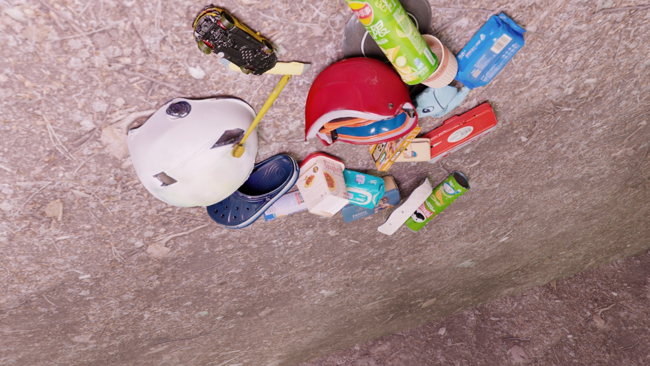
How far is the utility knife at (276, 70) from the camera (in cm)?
84.6
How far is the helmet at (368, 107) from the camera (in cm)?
90.2
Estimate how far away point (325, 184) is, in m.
1.066
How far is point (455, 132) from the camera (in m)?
1.170
